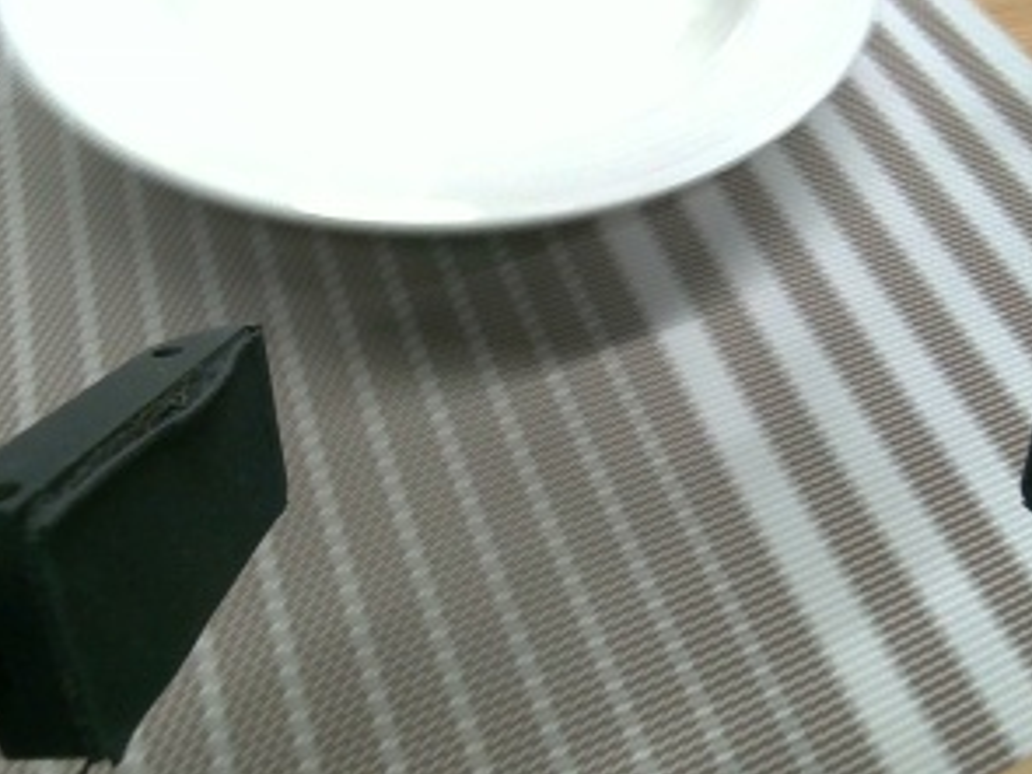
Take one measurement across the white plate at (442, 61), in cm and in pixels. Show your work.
Real size ≈ 16.1 cm
Edges: (33, 85), (834, 85)
Size in pixels = 834 − 33 = 801 px
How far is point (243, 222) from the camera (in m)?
0.18
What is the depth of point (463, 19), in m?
0.21
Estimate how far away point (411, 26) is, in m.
0.20
